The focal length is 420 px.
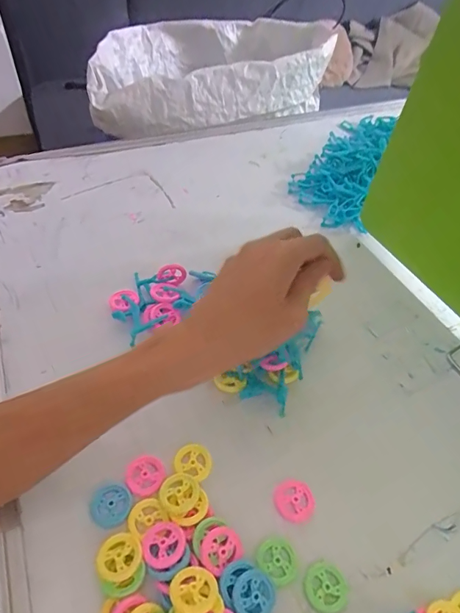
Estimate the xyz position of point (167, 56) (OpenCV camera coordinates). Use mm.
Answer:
(-116, -466, 775)

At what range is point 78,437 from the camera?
0.274 metres

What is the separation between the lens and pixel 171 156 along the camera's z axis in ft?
1.903

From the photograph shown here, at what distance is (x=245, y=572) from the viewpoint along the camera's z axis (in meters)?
0.276

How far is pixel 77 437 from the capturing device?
274 millimetres

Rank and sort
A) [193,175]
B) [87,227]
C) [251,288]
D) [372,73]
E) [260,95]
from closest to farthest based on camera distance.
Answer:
1. [251,288]
2. [87,227]
3. [193,175]
4. [260,95]
5. [372,73]

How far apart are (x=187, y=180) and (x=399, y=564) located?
1.531 feet

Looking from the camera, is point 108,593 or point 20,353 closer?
point 108,593

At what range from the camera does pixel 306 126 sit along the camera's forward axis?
67.3cm

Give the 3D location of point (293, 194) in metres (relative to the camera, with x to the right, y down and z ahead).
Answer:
(0.084, -0.149, 0.553)

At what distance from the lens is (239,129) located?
0.658 m

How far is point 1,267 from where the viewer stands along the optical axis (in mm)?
448

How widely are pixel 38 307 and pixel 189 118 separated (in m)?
0.364

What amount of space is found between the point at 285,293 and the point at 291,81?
1.688 feet

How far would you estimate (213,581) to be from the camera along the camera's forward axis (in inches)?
10.54

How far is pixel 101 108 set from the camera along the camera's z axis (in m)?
0.619

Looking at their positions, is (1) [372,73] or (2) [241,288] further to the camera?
(1) [372,73]

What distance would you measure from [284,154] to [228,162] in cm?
9.7

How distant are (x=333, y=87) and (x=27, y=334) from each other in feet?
3.648

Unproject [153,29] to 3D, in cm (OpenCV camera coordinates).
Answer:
(-14.1, -51.2, 77.1)

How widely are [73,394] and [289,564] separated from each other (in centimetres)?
19.2

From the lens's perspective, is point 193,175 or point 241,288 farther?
point 193,175

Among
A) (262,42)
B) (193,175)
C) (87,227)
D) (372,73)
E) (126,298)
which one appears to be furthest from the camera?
(372,73)
